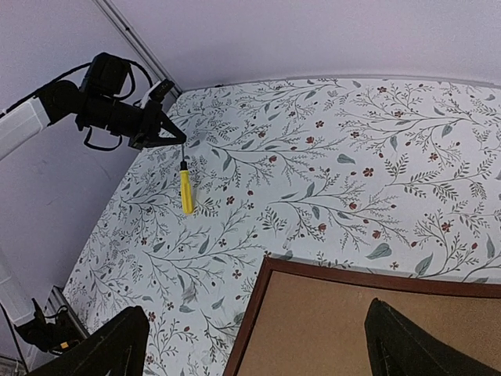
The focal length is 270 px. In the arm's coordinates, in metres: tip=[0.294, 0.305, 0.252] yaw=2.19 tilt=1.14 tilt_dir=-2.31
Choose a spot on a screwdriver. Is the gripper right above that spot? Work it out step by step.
Screwdriver: at (186, 192)
Spot straight below the gripper: (341, 341)
Offset right in the image ≈ -0.235 m
Offset up in the image ≈ 0.280 m
Image right, in the arm's axes = (cos(yaw), sin(yaw)) = (cos(2.19), sin(2.19)) = (-0.580, 0.814)
Image up, in the arm's axes = (-sin(yaw), cos(yaw)) = (-0.814, -0.580)
Move = offset right * image right + offset up * image up = -0.235 * (-0.580, 0.814) + 0.280 * (-0.814, -0.580) = (-0.092, -0.354) m
New position = tip + move = (0.294, 0.305) + (-0.092, -0.354) = (0.202, -0.049) m
Distance to move = sqrt((-0.092)^2 + (-0.354)^2) = 0.366 m
Lined up (within 0.02 m)? 0.366 >= 0.02, so no
